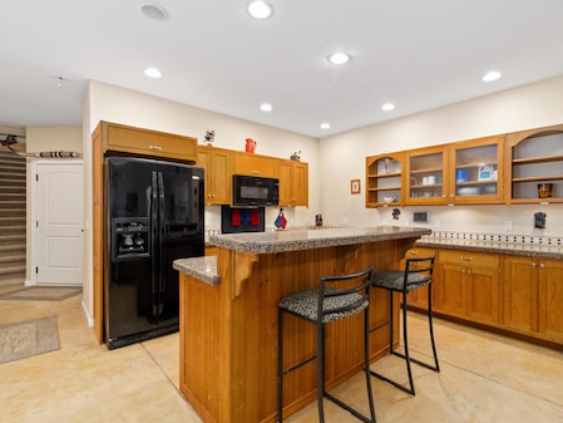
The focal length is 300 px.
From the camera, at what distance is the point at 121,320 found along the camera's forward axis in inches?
117

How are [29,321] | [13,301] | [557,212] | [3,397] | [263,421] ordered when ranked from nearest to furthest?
[263,421], [3,397], [557,212], [29,321], [13,301]

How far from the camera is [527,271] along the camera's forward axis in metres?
2.89

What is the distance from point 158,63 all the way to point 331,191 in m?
3.44

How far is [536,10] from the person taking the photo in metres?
2.04

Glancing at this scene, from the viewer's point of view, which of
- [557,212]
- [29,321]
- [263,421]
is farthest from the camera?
[29,321]

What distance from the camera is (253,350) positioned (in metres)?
1.75

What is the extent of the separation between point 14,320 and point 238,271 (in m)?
3.74

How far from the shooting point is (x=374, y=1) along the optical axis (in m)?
2.02

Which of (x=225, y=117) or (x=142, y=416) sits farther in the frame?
(x=225, y=117)

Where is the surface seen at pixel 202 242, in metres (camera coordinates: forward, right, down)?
(3.51, -0.89, 0.36)

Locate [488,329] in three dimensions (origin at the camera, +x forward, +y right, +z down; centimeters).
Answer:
(321, 228, 129)

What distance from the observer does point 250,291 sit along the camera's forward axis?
5.65 feet

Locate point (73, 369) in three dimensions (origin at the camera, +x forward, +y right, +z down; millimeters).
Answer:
(2592, -1720, 1315)

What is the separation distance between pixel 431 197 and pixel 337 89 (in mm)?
1888

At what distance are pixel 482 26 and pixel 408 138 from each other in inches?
85.7

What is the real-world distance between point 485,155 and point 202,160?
353 cm

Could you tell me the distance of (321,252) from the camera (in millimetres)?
2060

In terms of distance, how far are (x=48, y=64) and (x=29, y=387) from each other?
2.86 metres

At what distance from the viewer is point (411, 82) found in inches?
128

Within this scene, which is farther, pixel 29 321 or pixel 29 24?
pixel 29 321

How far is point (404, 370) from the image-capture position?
8.02ft

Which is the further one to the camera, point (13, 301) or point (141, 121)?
point (13, 301)
